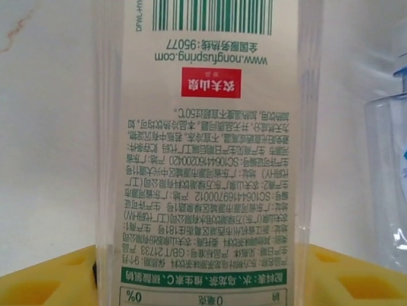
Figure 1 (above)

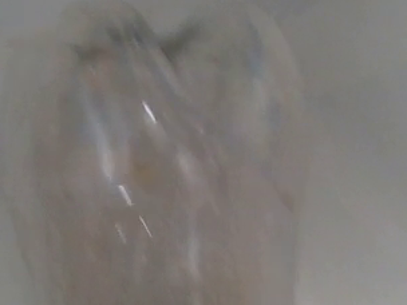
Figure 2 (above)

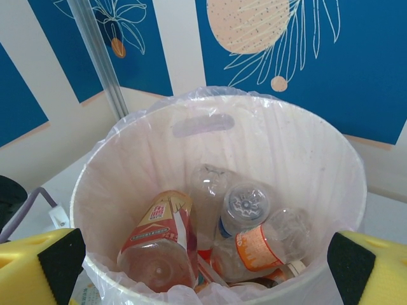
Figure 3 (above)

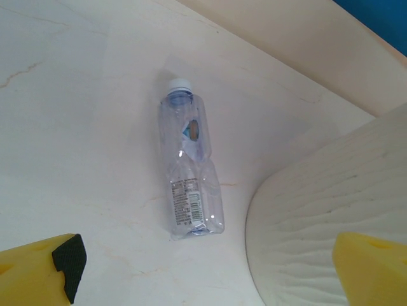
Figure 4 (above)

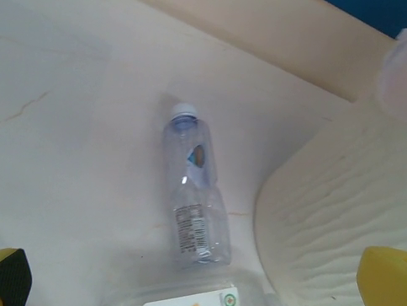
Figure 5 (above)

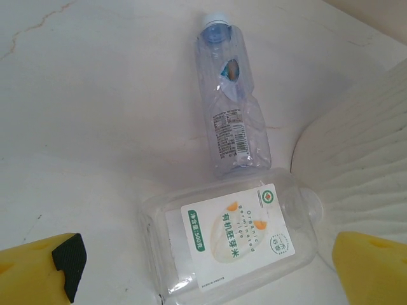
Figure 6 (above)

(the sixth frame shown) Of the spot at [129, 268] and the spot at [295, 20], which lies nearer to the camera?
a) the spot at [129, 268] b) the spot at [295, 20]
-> a
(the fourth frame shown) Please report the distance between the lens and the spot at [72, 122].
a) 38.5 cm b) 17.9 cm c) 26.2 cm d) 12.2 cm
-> c
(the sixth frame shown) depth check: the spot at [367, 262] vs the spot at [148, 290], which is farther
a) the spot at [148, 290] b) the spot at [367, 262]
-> a
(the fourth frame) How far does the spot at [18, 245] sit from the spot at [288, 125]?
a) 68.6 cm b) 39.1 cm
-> b
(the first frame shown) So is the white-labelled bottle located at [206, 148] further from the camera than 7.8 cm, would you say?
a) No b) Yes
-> a
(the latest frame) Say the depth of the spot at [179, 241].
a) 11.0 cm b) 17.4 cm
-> b
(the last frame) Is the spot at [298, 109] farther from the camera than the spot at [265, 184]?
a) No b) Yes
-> b
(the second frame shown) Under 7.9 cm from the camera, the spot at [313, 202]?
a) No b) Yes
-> a
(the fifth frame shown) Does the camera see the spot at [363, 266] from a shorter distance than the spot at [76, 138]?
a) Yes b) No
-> a
